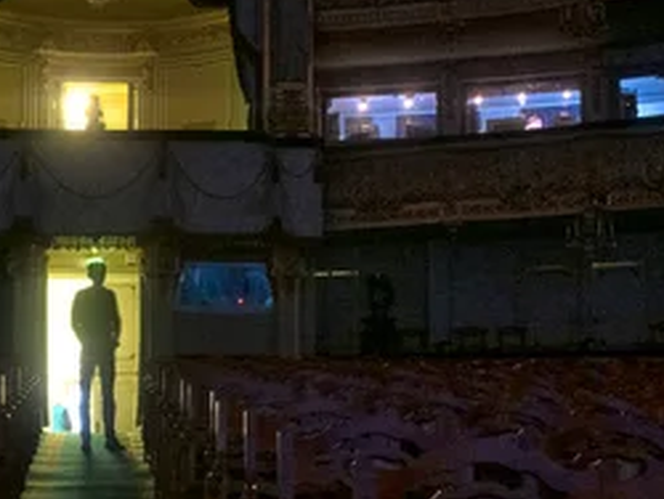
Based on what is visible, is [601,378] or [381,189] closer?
[601,378]

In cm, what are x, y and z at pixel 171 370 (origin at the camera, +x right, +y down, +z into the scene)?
(-166, 125, 1320)

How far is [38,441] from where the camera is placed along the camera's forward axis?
51.5 feet

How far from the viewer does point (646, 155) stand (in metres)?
18.8

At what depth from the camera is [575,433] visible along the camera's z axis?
426cm

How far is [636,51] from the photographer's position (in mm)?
21724

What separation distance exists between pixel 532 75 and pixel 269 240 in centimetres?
572

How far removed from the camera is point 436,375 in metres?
9.58

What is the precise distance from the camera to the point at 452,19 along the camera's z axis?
2110 centimetres

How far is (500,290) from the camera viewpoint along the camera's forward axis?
21408mm

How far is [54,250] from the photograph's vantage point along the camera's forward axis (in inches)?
848

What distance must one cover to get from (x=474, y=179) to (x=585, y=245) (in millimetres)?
2013

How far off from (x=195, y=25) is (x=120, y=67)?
5.69 feet

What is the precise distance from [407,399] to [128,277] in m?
17.1

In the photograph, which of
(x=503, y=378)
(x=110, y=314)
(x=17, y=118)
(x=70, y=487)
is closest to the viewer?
(x=503, y=378)

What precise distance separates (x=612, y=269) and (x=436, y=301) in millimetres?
2823

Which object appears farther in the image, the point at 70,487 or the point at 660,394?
the point at 70,487

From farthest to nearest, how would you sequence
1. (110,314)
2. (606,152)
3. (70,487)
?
(606,152)
(110,314)
(70,487)

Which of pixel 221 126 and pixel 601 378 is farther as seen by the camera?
pixel 221 126

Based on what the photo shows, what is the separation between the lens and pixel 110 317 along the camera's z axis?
46.7 ft

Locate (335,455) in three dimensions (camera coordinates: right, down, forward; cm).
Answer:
(1, 68, 424)

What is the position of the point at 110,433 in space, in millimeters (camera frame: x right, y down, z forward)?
(-2607, 2172, 14972)

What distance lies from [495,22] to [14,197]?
8530 mm
